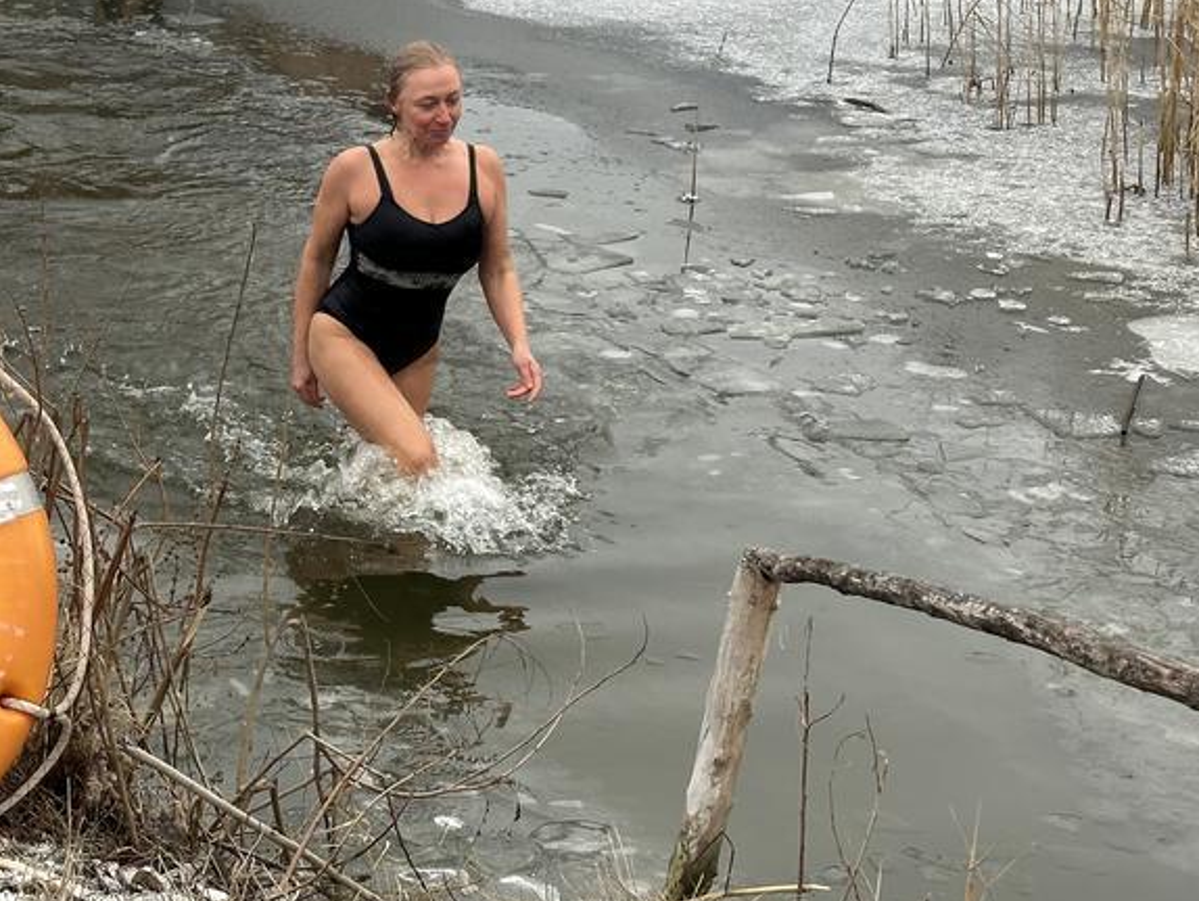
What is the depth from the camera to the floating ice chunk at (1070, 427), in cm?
566.8
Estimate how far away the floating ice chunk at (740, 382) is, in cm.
591.8
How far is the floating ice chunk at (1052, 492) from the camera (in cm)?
527.3
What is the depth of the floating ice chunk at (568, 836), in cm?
394.3
